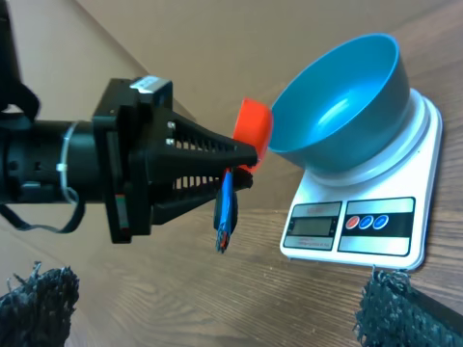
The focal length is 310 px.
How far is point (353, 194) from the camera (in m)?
0.324
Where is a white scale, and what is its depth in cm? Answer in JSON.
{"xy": [359, 208], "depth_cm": 30.9}
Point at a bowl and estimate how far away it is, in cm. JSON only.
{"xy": [340, 105], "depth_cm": 40.4}
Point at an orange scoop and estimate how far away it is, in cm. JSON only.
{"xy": [255, 120], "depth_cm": 24.7}
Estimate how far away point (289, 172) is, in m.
0.474
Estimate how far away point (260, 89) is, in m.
0.798
